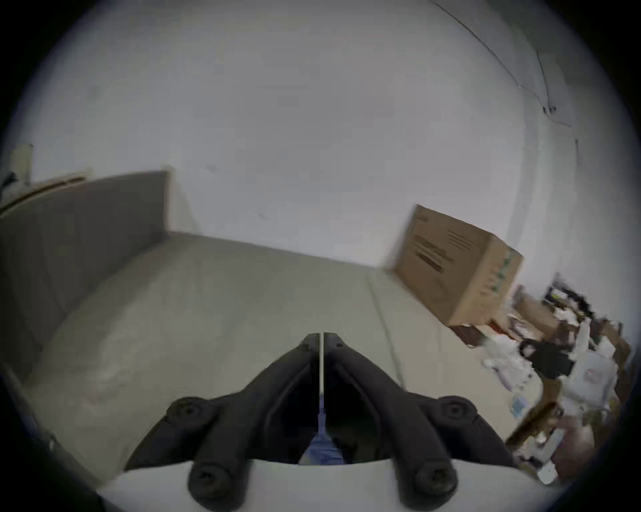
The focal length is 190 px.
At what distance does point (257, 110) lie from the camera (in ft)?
2.529

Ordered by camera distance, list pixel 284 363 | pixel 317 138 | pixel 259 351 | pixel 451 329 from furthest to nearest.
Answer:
pixel 317 138, pixel 451 329, pixel 259 351, pixel 284 363

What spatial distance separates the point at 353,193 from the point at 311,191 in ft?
0.799

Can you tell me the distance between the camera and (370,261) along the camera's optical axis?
126.3 centimetres

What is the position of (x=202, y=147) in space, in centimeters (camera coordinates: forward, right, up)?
(79.0, -64.5, 59.9)

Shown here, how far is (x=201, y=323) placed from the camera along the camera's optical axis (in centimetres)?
45.1

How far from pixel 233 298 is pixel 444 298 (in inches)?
37.97

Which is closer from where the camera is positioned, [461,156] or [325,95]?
[325,95]

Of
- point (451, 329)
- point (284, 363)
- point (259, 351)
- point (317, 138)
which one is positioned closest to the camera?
point (284, 363)

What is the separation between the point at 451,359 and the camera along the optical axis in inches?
21.58

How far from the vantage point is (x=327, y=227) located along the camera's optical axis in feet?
3.665

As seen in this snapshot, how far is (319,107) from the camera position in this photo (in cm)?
82.0

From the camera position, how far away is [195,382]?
291 mm

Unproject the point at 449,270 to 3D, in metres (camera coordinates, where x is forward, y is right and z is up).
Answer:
(0.833, 0.664, -0.068)

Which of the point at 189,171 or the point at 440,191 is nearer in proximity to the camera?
the point at 189,171

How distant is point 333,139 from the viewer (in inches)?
35.90

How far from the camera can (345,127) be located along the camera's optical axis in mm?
892

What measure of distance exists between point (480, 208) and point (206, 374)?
1.993 m

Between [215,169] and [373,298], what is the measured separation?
1.064 metres

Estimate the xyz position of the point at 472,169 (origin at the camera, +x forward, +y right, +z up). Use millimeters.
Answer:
(1082, 1204, 691)

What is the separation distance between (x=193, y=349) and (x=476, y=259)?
3.603 ft

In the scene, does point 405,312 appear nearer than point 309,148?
Yes

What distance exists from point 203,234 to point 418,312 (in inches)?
49.51
